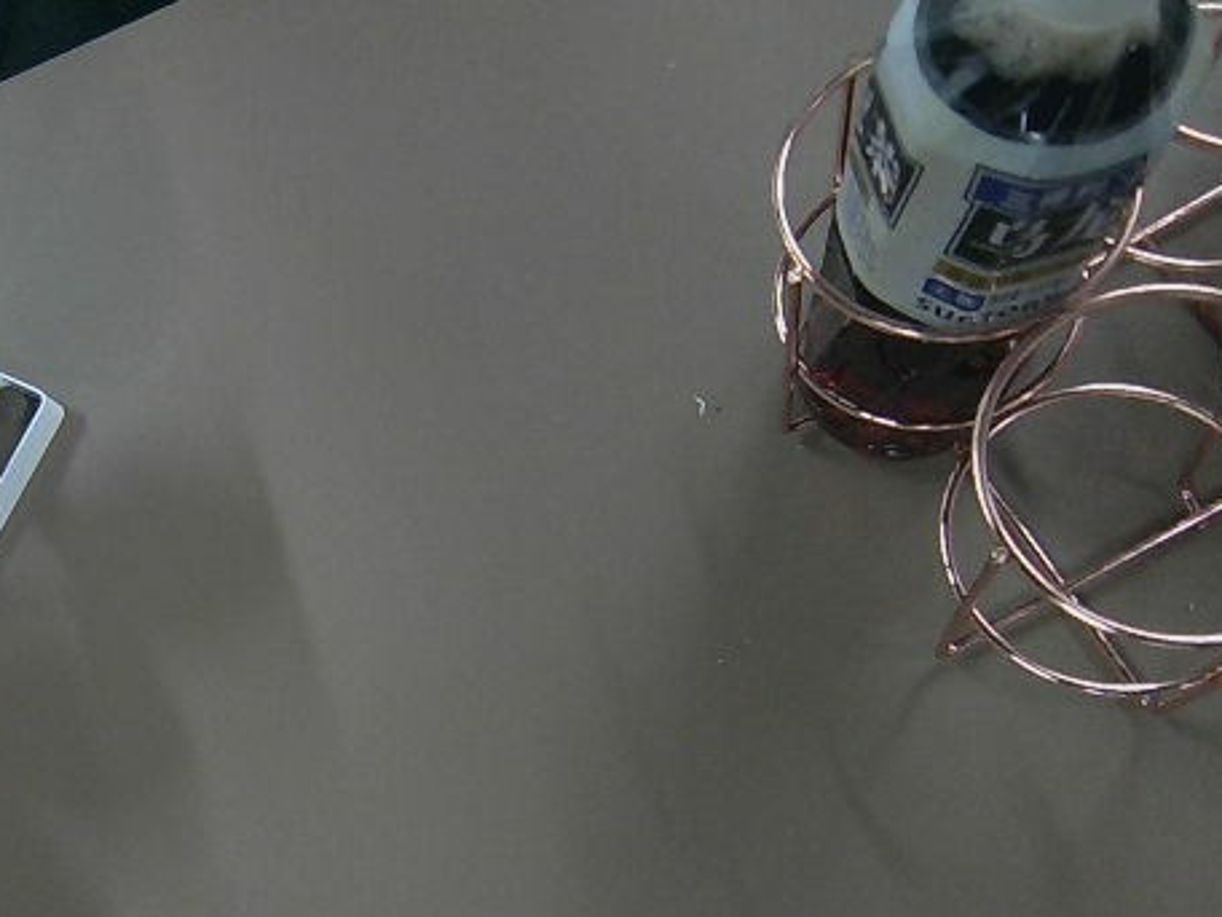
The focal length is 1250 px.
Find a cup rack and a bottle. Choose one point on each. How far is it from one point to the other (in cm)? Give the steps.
Cup rack: at (1097, 433), depth: about 39.5 cm
Bottle: at (1038, 68), depth: about 23.2 cm
Offset across the image: about 10.8 cm
Depth offset = 39.5 - 23.2 = 16.3 cm
Straight-line distance = sqrt(offset across the image^2 + depth offset^2) = sqrt(10.8^2 + 16.3^2) = 19.6 cm
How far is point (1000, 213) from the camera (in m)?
0.255
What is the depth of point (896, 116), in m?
0.256
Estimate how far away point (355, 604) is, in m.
0.440
